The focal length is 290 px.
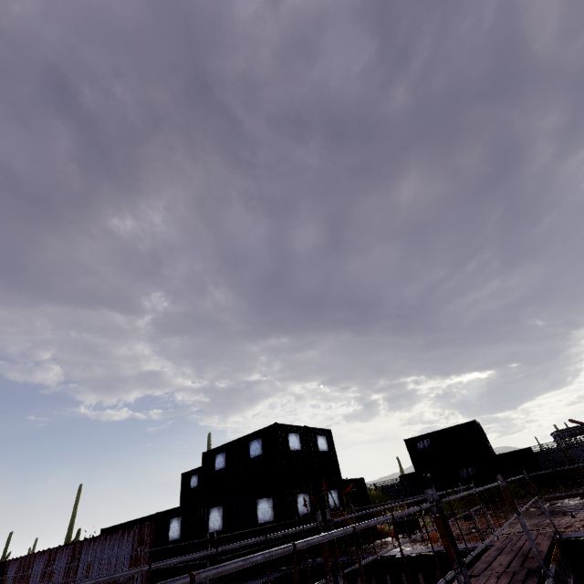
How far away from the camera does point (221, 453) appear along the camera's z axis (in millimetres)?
16250

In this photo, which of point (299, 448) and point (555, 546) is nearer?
point (555, 546)

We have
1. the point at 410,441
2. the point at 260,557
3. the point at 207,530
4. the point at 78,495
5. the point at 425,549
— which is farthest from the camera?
the point at 78,495

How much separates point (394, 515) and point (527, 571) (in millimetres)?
5106

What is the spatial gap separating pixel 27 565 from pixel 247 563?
1315 inches

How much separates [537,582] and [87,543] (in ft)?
74.4

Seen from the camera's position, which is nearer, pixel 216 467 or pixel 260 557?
pixel 260 557

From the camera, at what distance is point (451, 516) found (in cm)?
1681

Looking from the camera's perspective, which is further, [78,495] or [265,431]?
[78,495]

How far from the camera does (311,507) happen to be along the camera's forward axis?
13602mm

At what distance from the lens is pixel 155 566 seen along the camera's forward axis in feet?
7.31

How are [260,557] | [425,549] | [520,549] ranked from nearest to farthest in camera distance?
[260,557] → [520,549] → [425,549]

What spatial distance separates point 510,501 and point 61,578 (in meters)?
25.4

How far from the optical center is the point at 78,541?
58.5ft

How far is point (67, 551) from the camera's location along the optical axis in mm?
18312

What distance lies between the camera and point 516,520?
10516mm

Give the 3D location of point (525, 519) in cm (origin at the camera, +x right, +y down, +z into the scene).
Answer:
(824, 805, 1032)

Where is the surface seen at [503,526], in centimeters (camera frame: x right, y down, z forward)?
(315, 350, 435)

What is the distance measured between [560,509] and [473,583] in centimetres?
983

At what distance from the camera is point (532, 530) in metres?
8.34

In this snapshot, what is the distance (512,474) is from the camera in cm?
2059

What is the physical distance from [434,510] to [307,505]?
1151 cm

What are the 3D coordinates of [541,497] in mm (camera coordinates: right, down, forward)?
(6410, 5285, 7500)
